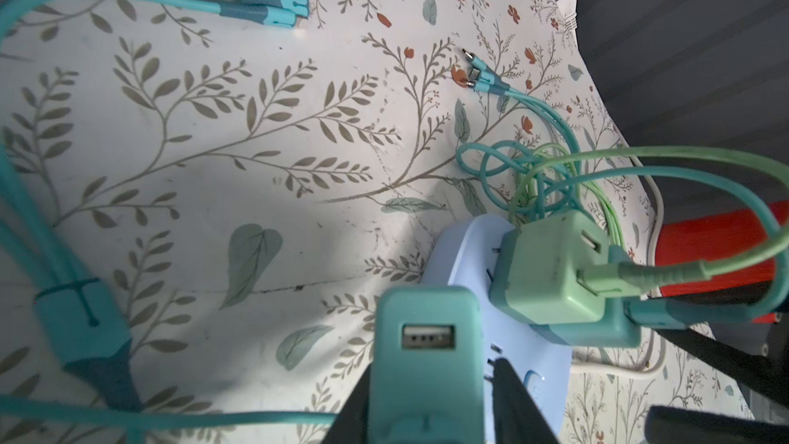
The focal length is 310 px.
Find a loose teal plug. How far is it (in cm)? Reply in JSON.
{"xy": [426, 311], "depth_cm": 7.5}
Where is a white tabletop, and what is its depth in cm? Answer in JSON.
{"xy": [236, 117], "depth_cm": 13.4}
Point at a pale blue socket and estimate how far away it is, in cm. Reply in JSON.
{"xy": [463, 250], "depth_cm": 15.4}
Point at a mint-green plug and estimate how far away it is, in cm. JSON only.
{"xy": [544, 273], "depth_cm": 12.7}
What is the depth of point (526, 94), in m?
0.274
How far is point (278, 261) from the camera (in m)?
0.131
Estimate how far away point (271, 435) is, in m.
0.116
